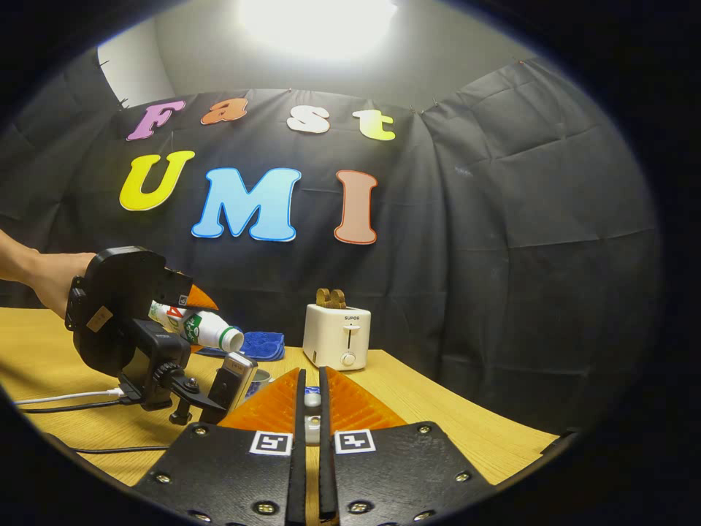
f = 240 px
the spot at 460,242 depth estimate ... 674 mm
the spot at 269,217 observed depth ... 704 mm
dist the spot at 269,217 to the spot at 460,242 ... 616 mm
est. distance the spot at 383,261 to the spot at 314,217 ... 285 mm
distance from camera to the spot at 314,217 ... 742 mm
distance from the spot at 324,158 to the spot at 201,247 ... 570 mm
